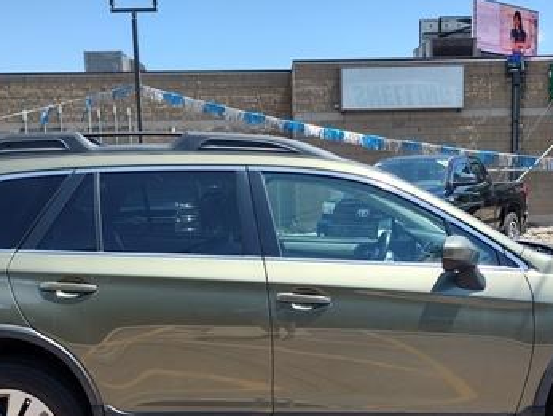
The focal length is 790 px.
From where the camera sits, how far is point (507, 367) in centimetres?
367

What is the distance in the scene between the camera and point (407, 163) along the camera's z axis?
13.2 metres

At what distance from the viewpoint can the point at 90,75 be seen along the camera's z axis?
23.8 meters

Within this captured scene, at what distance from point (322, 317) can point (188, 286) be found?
2.09 feet

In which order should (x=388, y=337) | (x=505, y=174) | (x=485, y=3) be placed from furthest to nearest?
(x=485, y=3) > (x=505, y=174) > (x=388, y=337)

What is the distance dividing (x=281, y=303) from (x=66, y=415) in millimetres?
1143

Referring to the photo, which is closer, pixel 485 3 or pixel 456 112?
pixel 456 112

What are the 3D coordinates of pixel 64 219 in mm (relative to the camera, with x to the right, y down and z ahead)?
(-1025, 57, 3876)

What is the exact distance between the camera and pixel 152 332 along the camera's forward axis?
366 cm

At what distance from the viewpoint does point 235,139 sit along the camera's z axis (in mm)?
4121

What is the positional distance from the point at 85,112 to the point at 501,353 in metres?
21.5

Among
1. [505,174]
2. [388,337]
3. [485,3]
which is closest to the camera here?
[388,337]

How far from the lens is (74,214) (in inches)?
153

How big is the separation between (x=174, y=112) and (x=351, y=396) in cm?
2082

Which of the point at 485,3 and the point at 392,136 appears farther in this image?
the point at 485,3

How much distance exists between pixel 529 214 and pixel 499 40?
8.30m

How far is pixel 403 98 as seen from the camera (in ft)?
76.0

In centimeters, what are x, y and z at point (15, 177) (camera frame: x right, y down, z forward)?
(-129, -15, 397)

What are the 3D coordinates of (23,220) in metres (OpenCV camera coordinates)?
(-1.23, 0.06, 3.89)

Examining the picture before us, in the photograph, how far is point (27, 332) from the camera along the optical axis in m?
3.64

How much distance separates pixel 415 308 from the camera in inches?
144

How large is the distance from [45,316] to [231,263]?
2.93 ft

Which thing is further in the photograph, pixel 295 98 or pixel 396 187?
pixel 295 98
